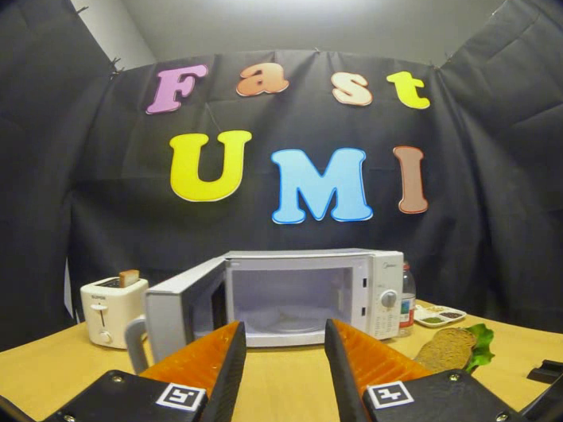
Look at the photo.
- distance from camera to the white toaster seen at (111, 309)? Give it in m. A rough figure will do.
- 0.43 m
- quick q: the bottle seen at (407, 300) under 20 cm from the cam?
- No
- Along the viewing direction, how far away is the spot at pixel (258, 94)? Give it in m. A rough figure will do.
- 1.02 m
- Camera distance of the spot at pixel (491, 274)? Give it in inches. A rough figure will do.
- 29 in
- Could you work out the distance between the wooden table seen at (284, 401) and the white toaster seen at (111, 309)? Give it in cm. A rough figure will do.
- 40 cm
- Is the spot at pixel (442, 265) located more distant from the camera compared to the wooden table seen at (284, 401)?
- Yes
